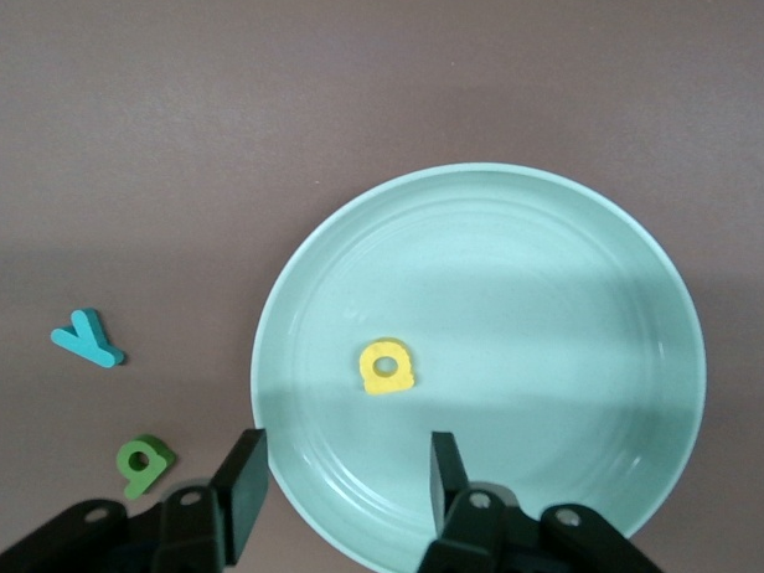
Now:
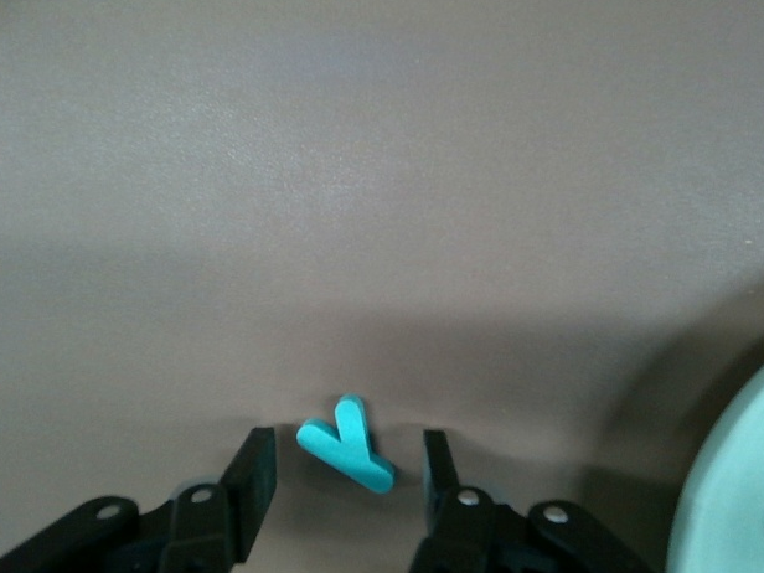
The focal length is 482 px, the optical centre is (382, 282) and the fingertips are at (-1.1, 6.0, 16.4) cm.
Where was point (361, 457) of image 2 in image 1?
[92, 346]
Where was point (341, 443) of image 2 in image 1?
[78, 338]
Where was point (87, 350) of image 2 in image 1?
out of view
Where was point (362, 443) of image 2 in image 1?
[91, 336]
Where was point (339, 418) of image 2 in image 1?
[74, 322]
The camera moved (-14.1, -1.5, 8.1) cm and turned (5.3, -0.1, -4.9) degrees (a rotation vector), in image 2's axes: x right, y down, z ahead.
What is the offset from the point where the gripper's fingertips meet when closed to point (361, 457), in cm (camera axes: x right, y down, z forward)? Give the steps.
In image 1: (92, 346)
Lens distortion: small
With the camera's turn undone = (92, 346) rotated by (-5.3, 0.1, 4.9) degrees = (83, 366)
Parallax in x = 83 - 361 = -278 px
Pixels from centre = 83 - 382 = -299 px
Depth = (focal length * move right - pixels from centre * move ahead) / parallax = (482 * (-14.1) - (-299) * 8.1) / (-278) = (-6796.2 - (-2421.9)) / (-278) = -4374.3 / (-278) = 15.7 cm
Right of the camera = (x - centre x) * depth / focal length = (361 - 382) * 15.7 / 482 = -0.7 cm
Down from the camera = (y - centre y) * depth / focal length = (457 - 282) * 15.7 / 482 = 5.7 cm
Offset = (right, down, depth) - fingertips = (-0.7, 5.7, 15.7) - (-1.1, 6.0, 16.4) = (0.4, -0.3, -0.7) cm
Between the fingers? yes
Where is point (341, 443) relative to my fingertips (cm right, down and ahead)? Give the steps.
In image 1: (78, 338)
Lens distortion: small
With the camera's turn undone = (78, 338) rotated by (-5.3, 0.1, 4.9) degrees = (70, 357)
Parallax in x = 70 - 341 = -271 px
Pixels from centre = 70 - 382 = -312 px
Depth = (focal length * move right - pixels from centre * move ahead) / parallax = (482 * (-14.1) - (-312) * 8.1) / (-271) = (-6796.2 - (-2527.2)) / (-271) = -4269 / (-271) = 15.8 cm
Right of the camera = (x - centre x) * depth / focal length = (341 - 382) * 15.8 / 482 = -1.3 cm
Down from the camera = (y - centre y) * depth / focal length = (443 - 282) * 15.8 / 482 = 5.3 cm
Offset = (right, down, depth) - fingertips = (-1.3, 5.3, 15.8) - (-1.1, 6.0, 16.4) = (-0.2, -0.7, -0.6) cm
Between the fingers? yes
